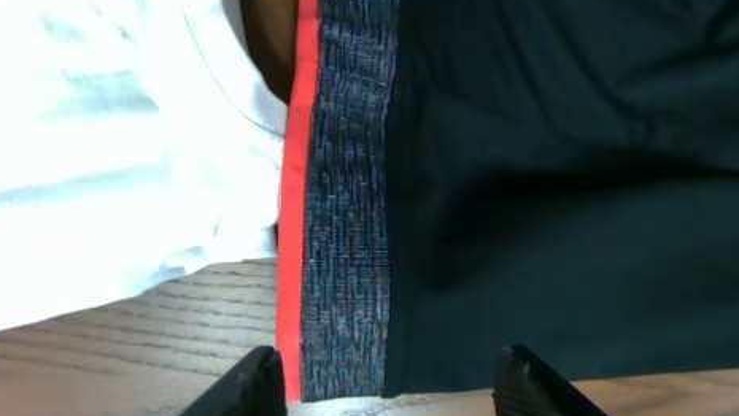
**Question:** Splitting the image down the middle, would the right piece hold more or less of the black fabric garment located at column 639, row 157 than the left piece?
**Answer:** More

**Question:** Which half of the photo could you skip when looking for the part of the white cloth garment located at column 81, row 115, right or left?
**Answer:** Right

